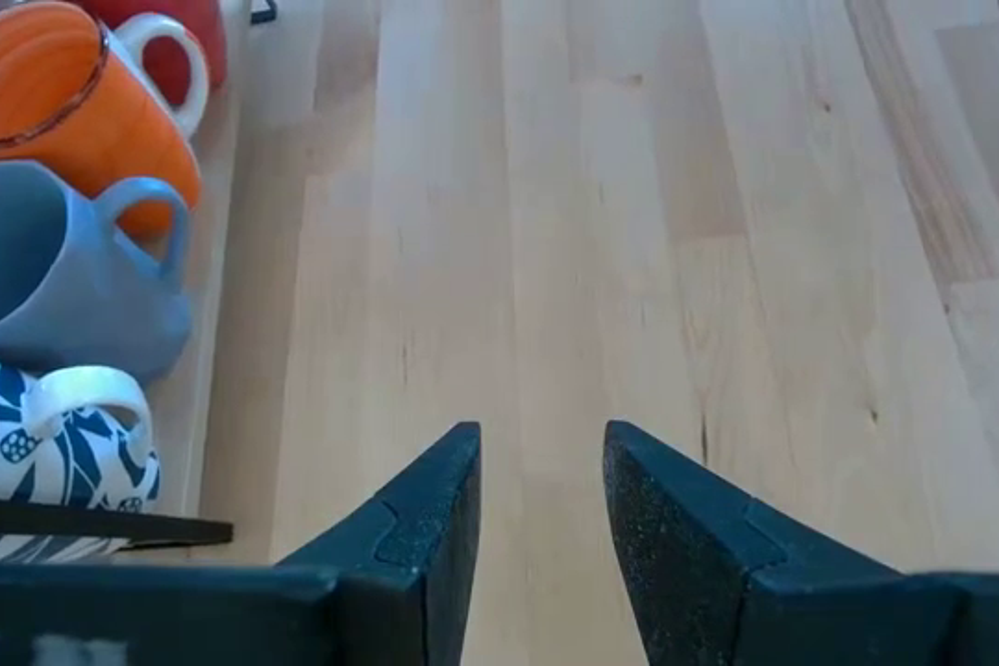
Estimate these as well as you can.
If this image loads line by line from the top down, which of the handle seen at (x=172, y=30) or the blue mug seen at (x=78, y=317) appears on screen first?
=> the handle
In the camera view, is neither 'the gripper is right of the handle' nor 'the handle is left of the gripper' false?
=> yes
From the camera's own point of view, is the blue mug seen at (x=78, y=317) toward its right or left?
=> left
